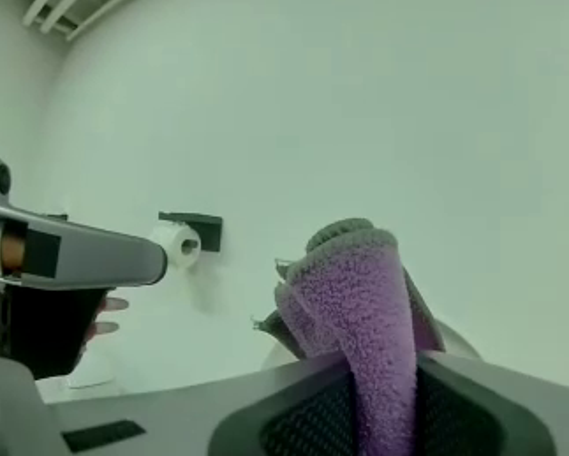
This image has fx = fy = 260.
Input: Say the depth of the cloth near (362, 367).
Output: 8.0 cm
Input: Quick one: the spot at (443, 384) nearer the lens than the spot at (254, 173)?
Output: yes
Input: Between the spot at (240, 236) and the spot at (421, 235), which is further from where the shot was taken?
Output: the spot at (240, 236)
